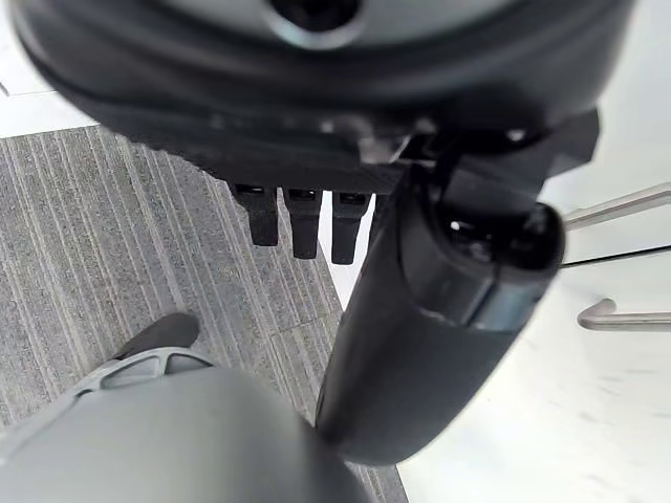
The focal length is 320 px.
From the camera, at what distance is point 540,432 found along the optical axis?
31.6cm

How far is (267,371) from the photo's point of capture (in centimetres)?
59.5

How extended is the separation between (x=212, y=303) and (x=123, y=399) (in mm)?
488

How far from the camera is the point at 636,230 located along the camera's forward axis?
0.594 ft

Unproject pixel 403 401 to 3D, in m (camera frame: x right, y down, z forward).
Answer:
(0.011, 0.030, 0.069)

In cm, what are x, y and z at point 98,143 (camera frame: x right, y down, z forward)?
(-44.2, -21.2, 55.6)

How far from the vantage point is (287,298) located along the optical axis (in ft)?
2.052

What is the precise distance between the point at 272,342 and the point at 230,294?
0.389ft

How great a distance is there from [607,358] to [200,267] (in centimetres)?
58.2

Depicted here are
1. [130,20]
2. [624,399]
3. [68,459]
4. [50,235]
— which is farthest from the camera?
[50,235]

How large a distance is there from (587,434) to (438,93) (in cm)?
33.2

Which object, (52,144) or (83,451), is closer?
(83,451)

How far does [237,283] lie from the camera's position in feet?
1.965

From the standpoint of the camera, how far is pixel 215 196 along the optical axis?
0.607 meters

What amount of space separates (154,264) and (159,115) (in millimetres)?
596

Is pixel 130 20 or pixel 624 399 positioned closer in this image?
pixel 130 20

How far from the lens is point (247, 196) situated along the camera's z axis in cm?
11.4

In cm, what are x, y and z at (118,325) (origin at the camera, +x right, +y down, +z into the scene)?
(-38.4, 10.2, 52.8)

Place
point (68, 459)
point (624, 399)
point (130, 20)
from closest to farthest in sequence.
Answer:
point (130, 20) < point (68, 459) < point (624, 399)

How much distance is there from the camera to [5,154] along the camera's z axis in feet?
1.664

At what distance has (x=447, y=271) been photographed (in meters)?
0.051

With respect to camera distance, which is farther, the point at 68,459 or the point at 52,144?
the point at 52,144

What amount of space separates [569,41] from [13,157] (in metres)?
0.761
